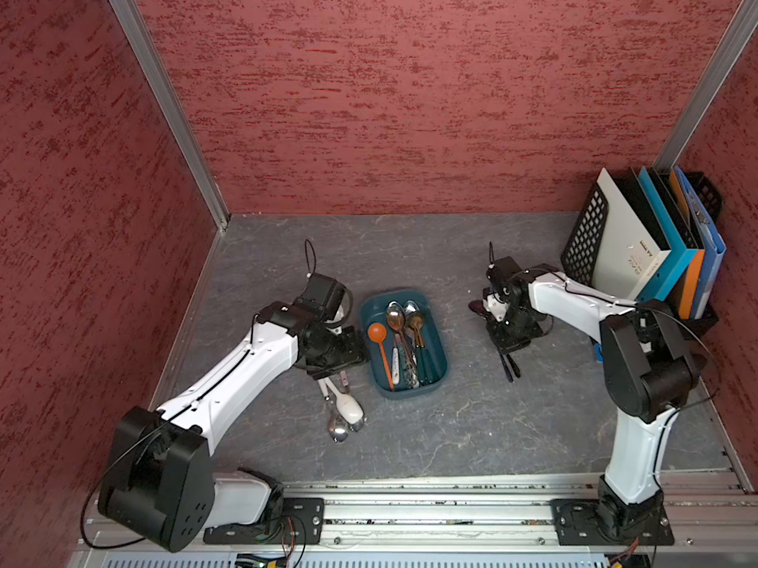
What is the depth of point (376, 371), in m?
0.930
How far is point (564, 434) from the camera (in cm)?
85.5
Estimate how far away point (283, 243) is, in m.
1.173
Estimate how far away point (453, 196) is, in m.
1.211
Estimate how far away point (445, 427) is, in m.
0.864
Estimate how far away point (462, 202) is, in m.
1.231
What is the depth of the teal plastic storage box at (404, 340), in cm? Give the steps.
Edges: (392, 287), (415, 393)
True size ≈ 23.8 cm
Apparent size = √((415 - 392)² + (393 - 287)²) = 108 px
Focal length ≈ 430 px
Distance = focal length × true size / apparent size = 430 × 23.8 / 108 = 94.8 cm
